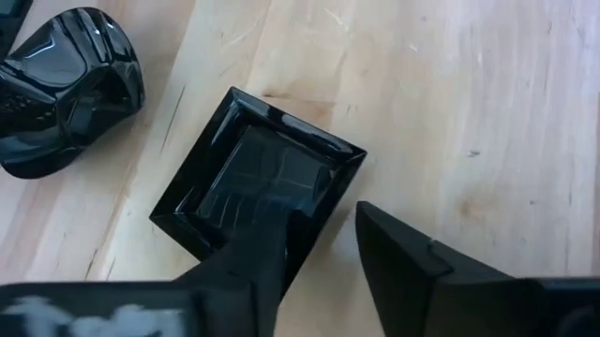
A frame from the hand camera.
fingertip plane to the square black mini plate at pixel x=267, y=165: 1.5 cm
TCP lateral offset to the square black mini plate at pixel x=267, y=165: 2.2 cm to the left
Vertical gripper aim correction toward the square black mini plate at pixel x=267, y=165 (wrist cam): up
